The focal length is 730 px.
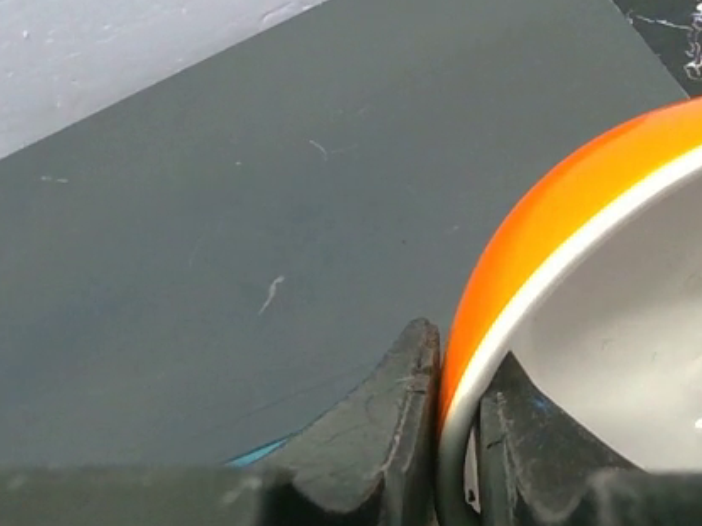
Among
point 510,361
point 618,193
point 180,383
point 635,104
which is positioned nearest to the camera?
point 618,193

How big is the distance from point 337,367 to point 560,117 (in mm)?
137

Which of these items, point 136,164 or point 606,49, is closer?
point 606,49

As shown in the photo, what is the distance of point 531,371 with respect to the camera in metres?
0.15

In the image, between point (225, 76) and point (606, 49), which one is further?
point (225, 76)

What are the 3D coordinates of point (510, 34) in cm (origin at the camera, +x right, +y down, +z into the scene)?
(7.7, -11.1, 34.6)

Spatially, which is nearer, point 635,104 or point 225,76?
point 635,104

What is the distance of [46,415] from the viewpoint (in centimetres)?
33.0

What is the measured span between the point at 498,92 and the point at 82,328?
8.57 inches

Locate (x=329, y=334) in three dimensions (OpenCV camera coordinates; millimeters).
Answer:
(-7, 27, 283)

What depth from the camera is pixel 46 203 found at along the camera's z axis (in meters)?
0.44

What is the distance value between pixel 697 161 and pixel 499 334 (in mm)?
35

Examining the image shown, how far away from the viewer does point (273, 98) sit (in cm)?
40.5

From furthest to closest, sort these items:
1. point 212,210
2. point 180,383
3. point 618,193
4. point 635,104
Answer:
point 212,210 → point 180,383 → point 635,104 → point 618,193

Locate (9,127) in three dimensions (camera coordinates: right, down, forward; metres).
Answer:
(-0.229, -0.092, 0.537)

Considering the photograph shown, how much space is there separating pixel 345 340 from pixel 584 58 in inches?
6.39

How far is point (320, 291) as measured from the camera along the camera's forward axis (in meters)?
0.30

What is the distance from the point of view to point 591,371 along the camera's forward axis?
0.517 feet

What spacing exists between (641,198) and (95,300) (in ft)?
1.03

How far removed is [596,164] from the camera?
11.0 centimetres

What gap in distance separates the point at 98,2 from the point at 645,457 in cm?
43.1

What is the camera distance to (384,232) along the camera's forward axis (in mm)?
302

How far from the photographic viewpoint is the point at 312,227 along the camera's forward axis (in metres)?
0.33
